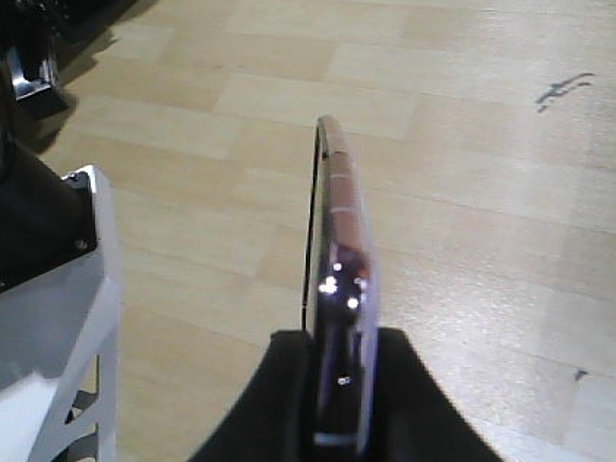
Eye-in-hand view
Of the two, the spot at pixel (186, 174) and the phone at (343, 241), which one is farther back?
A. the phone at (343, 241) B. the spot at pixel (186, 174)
B
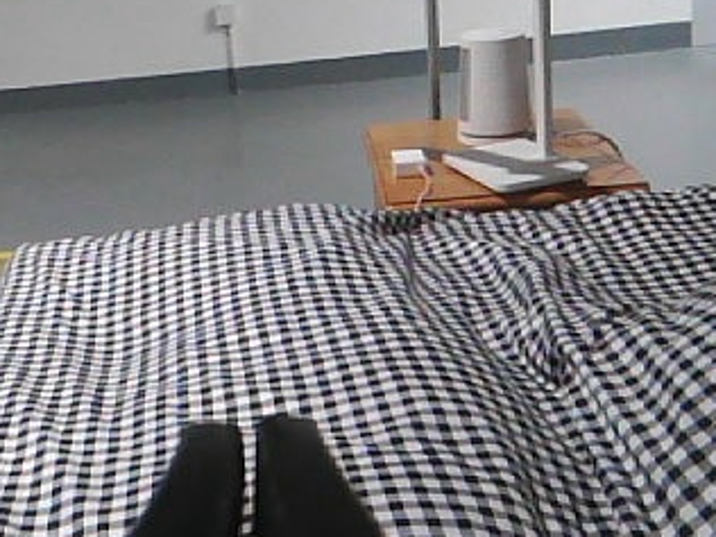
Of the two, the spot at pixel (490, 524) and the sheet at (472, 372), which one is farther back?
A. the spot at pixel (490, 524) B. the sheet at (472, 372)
B
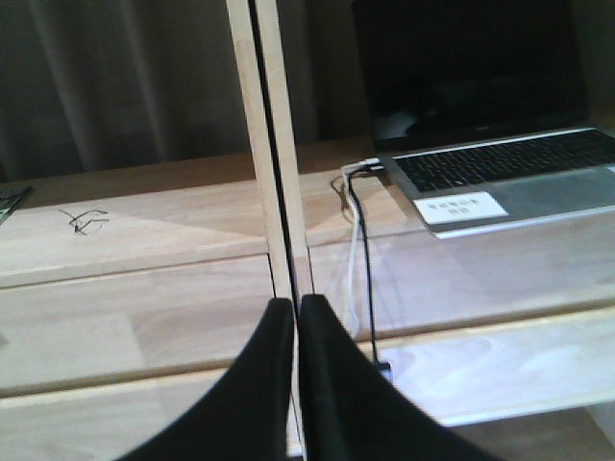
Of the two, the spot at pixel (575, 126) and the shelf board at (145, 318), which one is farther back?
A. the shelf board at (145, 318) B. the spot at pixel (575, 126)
B
